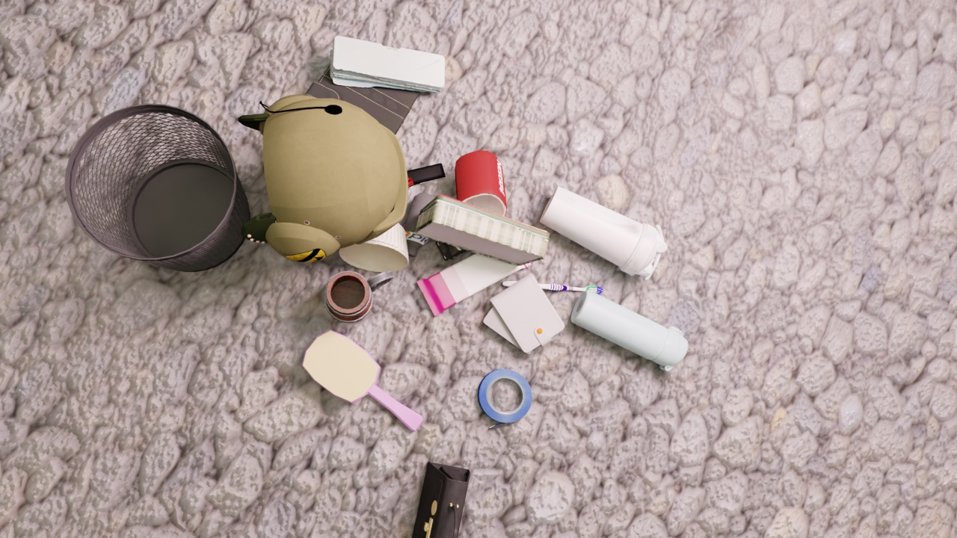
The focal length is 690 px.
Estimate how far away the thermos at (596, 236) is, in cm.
121.7
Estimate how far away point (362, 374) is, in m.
1.114
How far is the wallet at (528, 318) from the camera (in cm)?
119.4
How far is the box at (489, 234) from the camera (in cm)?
113.5
